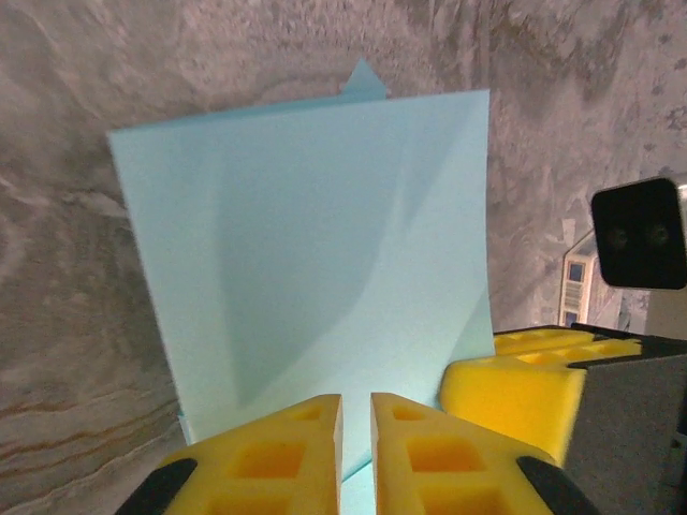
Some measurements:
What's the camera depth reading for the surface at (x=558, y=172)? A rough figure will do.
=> approx. 25 cm
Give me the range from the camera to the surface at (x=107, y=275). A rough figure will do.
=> approx. 8 cm
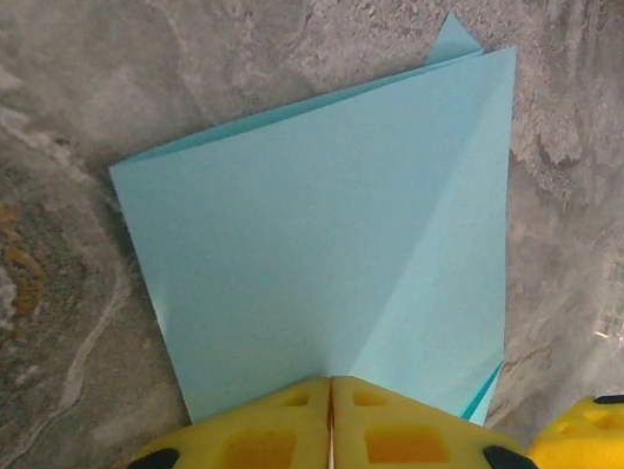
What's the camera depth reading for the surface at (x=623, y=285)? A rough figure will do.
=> approx. 25 cm
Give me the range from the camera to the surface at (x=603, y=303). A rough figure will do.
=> approx. 23 cm
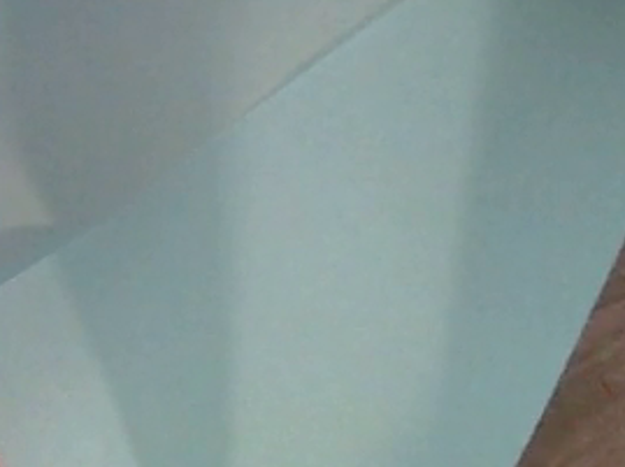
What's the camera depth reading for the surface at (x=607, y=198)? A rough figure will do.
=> approx. 8 cm
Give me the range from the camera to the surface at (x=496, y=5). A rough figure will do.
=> approx. 9 cm
